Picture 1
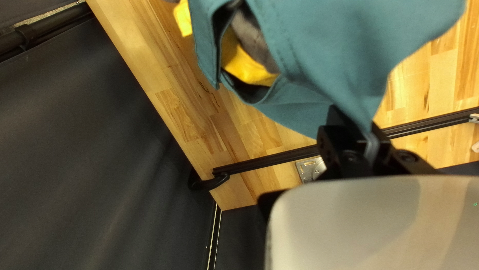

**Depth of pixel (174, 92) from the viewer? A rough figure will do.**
Roughly 23 inches from the viewpoint.

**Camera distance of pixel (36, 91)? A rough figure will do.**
16 inches from the camera.

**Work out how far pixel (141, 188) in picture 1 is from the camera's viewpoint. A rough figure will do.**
The depth is 25 inches.

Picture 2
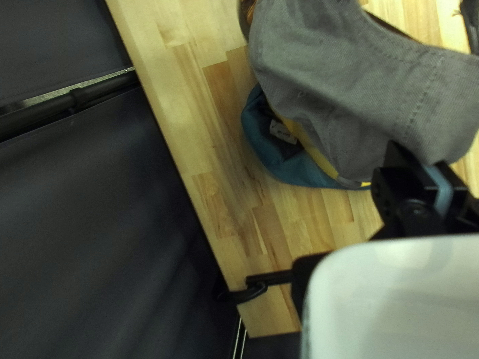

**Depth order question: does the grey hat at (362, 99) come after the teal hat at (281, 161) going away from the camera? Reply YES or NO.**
NO

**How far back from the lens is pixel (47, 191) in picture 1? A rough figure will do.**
Maybe 16 inches.

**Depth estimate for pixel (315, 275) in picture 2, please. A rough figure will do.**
About 3 inches.

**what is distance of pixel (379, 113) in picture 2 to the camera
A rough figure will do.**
I'd estimate 5 inches.

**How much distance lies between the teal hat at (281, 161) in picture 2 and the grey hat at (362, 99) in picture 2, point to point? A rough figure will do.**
I get 17 inches.

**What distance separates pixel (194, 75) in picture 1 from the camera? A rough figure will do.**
I'd say 22 inches.

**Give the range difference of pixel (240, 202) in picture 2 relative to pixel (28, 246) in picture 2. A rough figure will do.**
Pixel (240, 202) in picture 2 sits 10 inches further back.

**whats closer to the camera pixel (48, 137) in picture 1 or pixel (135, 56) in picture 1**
Pixel (48, 137) in picture 1 is in front.

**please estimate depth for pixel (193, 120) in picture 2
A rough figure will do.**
Depth: 24 inches.

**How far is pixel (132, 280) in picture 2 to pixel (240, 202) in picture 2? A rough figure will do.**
I'd say 9 inches.

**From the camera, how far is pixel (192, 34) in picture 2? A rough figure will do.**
That's 22 inches.

